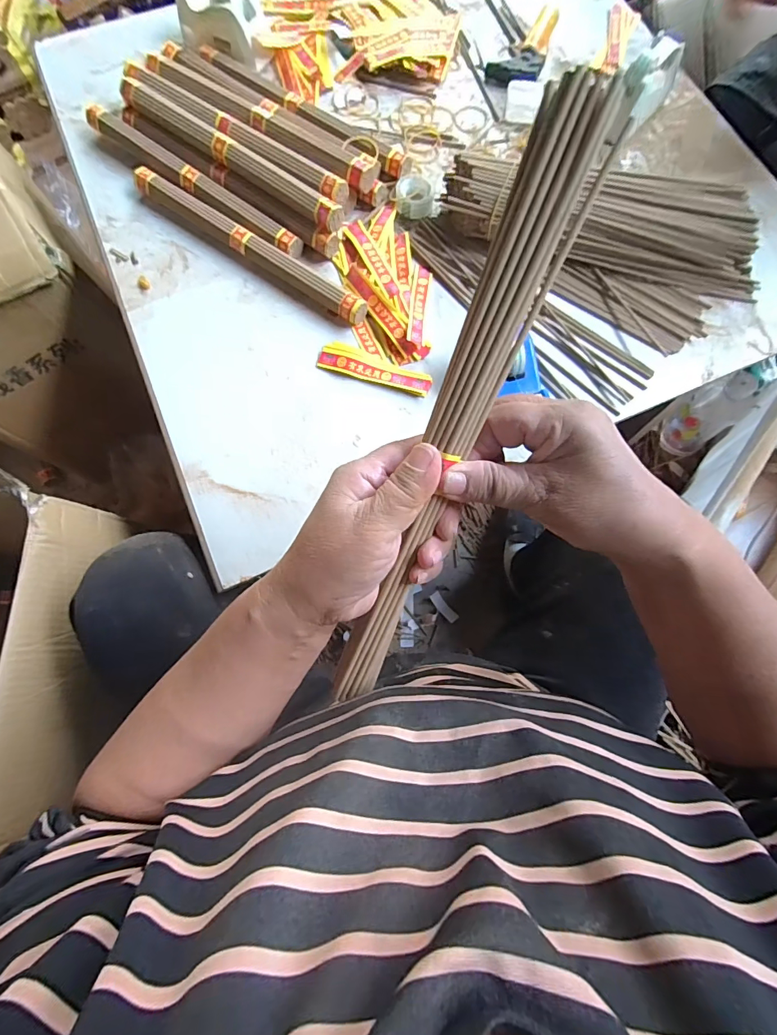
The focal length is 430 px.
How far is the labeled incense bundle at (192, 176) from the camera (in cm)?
50.1
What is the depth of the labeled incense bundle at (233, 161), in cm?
49.0
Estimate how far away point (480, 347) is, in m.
0.210
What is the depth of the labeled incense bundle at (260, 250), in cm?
47.9
